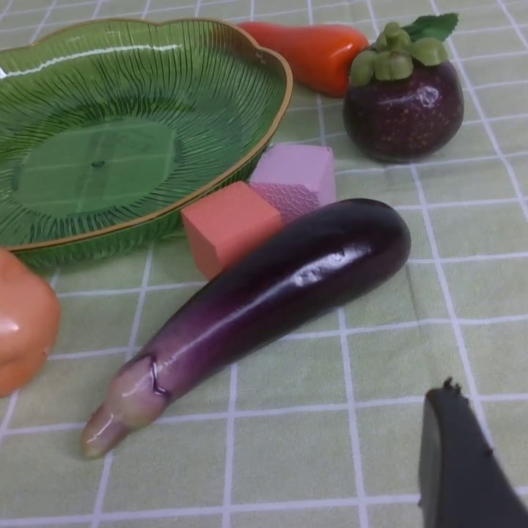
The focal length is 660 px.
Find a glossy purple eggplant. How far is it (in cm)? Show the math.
Pixel: (336, 251)
Edge pixels: (108, 393), (398, 215)
Size in pixels = sqrt((398 - 108)**2 + (393 - 215)**2) = 340 px
Physical size ~ 14.6 cm
Distance from the camera = focal length * physical size / size in pixels = 660 * 14.6 / 340 = 28.3 cm
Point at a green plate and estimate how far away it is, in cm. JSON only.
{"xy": [52, 152], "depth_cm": 43.4}
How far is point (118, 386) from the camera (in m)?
0.256
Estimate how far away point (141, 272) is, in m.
0.340
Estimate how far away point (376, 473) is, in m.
0.241
